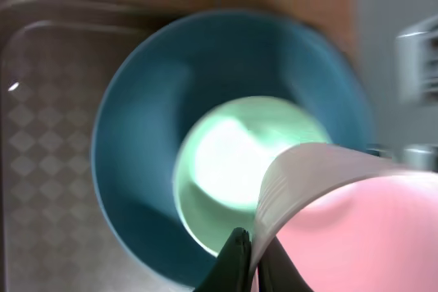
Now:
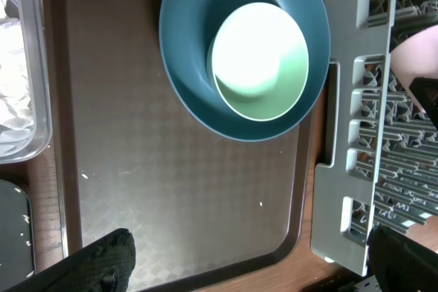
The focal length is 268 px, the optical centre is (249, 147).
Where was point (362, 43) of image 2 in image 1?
[420, 126]
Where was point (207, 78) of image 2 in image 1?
[191, 195]
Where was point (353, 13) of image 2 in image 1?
[401, 84]
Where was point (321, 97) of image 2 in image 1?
hidden
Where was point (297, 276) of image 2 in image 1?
out of view
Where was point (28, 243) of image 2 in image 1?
out of view
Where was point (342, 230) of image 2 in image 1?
out of view
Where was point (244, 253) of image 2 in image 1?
out of view
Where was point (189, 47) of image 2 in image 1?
[163, 159]
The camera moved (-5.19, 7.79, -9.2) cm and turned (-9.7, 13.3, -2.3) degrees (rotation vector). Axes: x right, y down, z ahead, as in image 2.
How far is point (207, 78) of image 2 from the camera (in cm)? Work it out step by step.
In image 1: (191, 195)
Lens distortion: small
Corrected for the turn = (191, 195) rotated by (9.7, -13.3, 2.3) degrees = (121, 147)
Shift in x = 121 - 207 = -86 px
Pixels from centre = 121 - 249 = -128 px
Depth = (focal length * move right - pixels from centre * move ahead) / shift = (268 * (-5.19) - (-128) * (-9.2)) / (-86) = (-1390.92 - 1177.6) / (-86) = -2568.52 / (-86) = 29.9 cm
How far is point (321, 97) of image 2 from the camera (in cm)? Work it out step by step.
In image 1: hidden, so can't triangulate
Estimated depth ~ 39.6 cm
